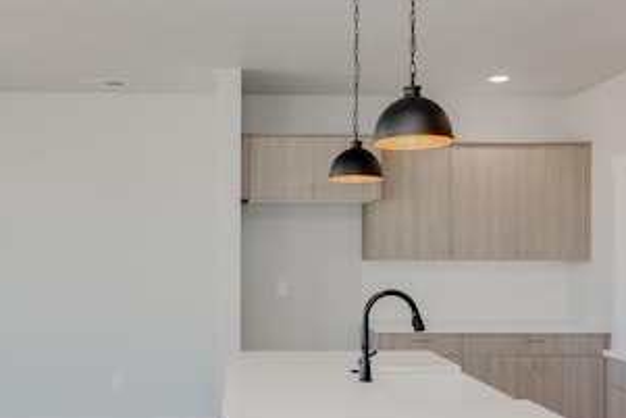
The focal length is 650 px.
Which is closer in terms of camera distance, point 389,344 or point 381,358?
point 381,358

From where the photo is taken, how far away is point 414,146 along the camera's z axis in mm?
2487

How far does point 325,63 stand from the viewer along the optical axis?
4.38 meters

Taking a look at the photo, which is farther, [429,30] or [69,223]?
[69,223]

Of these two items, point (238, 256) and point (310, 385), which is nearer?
point (310, 385)

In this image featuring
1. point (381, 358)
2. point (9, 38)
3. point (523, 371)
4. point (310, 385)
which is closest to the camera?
point (310, 385)

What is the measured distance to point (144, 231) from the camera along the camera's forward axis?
506 centimetres

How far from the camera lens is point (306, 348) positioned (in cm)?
516

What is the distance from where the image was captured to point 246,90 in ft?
16.6

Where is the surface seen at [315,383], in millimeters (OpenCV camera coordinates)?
(3, 711, 2584)

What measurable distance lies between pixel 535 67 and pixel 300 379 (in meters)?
2.98

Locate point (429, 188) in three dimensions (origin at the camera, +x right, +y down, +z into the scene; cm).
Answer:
(87, -14, 504)

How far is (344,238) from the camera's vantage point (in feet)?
17.2

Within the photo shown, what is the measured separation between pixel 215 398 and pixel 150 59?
2583 mm

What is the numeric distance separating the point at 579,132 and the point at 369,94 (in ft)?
5.50

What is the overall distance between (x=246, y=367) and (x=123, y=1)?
1.90 m

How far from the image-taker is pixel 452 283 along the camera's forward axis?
532 cm

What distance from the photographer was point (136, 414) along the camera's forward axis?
4933mm

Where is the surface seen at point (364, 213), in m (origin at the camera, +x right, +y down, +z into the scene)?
(0.40, 0.05, 5.22)

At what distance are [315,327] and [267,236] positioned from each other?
830 mm

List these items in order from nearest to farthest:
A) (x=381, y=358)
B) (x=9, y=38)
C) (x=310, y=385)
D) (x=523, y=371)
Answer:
1. (x=310, y=385)
2. (x=381, y=358)
3. (x=9, y=38)
4. (x=523, y=371)

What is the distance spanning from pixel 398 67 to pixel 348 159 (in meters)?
1.39

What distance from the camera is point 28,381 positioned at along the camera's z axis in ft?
16.0
